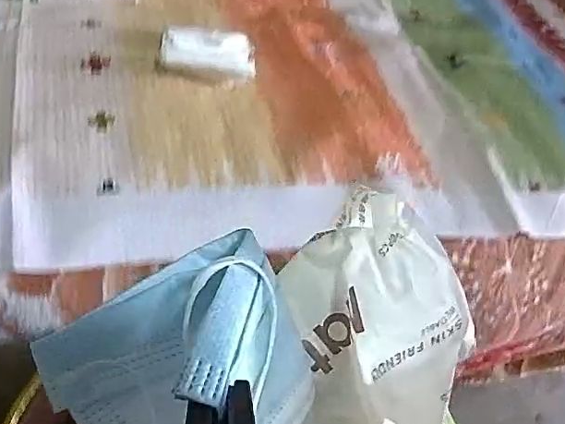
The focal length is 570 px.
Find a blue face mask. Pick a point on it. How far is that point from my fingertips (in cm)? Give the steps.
Where the fingertips would meet: at (216, 413), depth ≈ 13.1 cm
Blue face mask: at (206, 323), depth ≈ 13.6 cm
Ahead = object depth - fingertip depth = 13.6 - 13.1 = 0.5 cm
Right of the fingertips ≈ -0.2 cm
Down from the fingertips ≈ -2.1 cm
Total distance = sqrt(ahead^2 + right^2 + down^2) = sqrt(0.5^2 + (-0.2)^2 + (-2.1)^2) = 2.2 cm
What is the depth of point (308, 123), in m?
0.375
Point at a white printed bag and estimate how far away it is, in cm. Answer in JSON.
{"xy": [375, 298], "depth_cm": 18.2}
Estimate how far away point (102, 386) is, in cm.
15.5
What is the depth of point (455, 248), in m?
0.368
